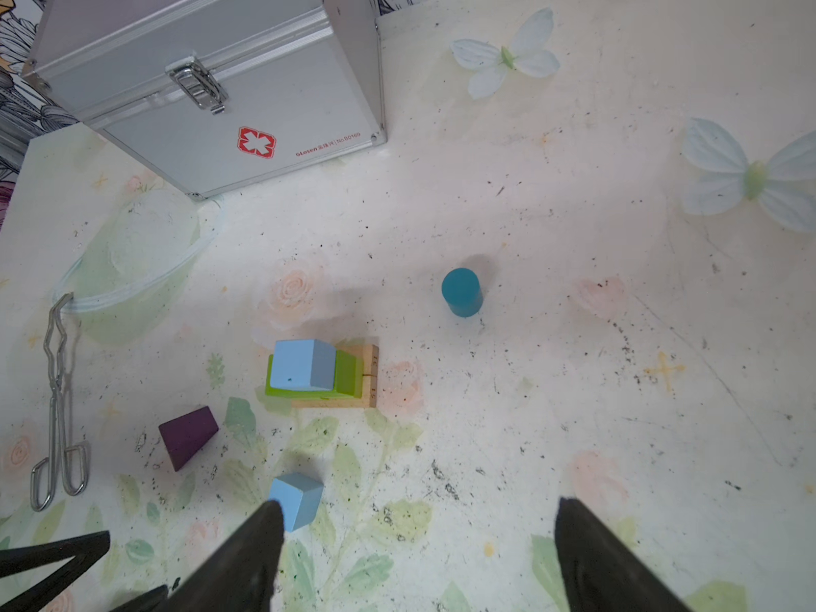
From the hand's current position, the light-blue cube @ (295, 491) is to the left.
The depth of the light-blue cube @ (295, 491) is 26.5 cm.
